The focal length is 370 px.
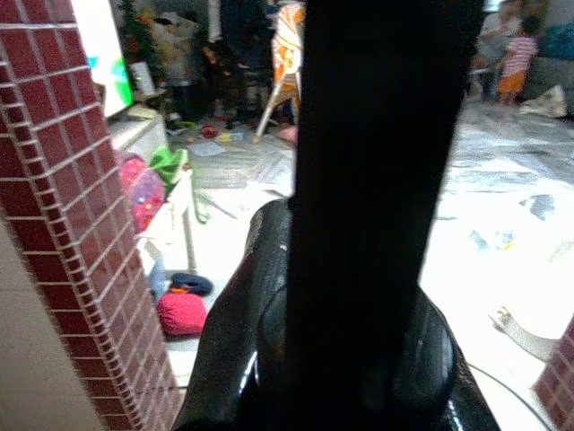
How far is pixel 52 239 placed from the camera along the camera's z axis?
45.4cm

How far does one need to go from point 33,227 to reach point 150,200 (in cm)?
41.7

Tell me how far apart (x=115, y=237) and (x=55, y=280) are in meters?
0.115

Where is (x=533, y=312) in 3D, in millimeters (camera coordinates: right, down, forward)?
(705, 289, 1044)

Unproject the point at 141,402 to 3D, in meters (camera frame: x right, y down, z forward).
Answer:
(-0.263, 0.340, 0.650)

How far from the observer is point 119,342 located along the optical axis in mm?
585

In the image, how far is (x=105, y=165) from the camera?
1.826 feet

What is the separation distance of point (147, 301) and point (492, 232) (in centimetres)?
130.6

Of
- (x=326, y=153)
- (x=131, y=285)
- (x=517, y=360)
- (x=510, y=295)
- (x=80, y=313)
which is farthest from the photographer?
(x=510, y=295)

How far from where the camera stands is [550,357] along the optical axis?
0.825m

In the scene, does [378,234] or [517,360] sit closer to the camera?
[378,234]

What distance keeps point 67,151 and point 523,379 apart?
3.558ft

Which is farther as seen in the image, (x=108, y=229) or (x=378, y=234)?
(x=108, y=229)

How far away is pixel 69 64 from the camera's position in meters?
0.475

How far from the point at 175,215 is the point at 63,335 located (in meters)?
0.470

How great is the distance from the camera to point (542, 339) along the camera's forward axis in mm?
931

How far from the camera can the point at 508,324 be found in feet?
3.308

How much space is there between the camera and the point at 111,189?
574mm

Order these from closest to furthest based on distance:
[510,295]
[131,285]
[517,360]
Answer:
1. [131,285]
2. [517,360]
3. [510,295]

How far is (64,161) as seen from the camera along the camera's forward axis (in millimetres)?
460

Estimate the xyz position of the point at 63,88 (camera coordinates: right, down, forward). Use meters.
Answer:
(-0.284, -0.157, 0.461)

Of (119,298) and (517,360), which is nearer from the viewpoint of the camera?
(119,298)

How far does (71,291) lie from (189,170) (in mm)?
648
